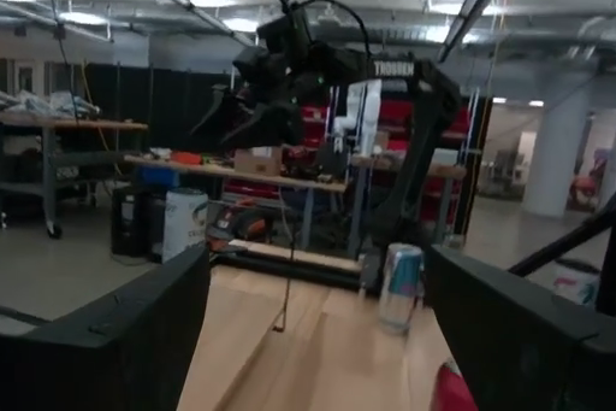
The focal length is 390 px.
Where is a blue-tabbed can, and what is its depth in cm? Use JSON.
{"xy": [402, 286], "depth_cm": 59.7}
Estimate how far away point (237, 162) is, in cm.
303.6
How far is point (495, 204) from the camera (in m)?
4.877
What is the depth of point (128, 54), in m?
5.022
